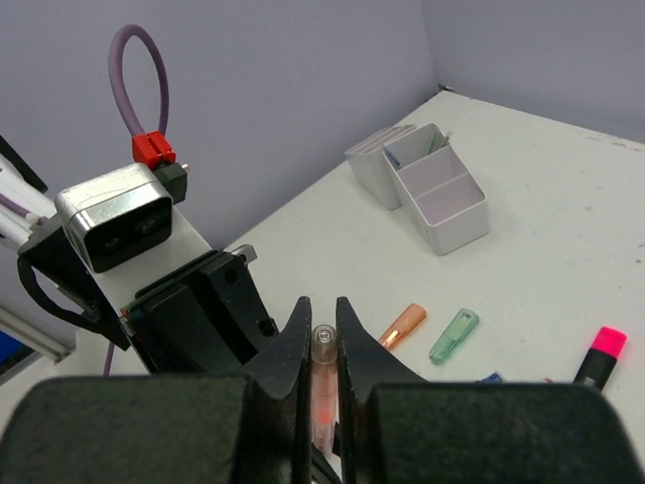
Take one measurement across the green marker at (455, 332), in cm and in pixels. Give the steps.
Real size: about 8.5 cm
Endpoints: (431, 361), (473, 312)
Size in the image = sqrt((473 - 431)^2 + (361 - 312)^2) = 65 px
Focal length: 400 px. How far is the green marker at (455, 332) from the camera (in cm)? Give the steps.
Distance from the camera = focal length * real size / size in the image = 400 * 8.5 / 65 = 52.3 cm
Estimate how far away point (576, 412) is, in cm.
3.2
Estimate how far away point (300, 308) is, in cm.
12.8
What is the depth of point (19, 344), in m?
0.889
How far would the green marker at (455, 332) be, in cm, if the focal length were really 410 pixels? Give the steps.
Distance from the camera = focal length * real size / size in the image = 410 * 8.5 / 65 = 53.6 cm
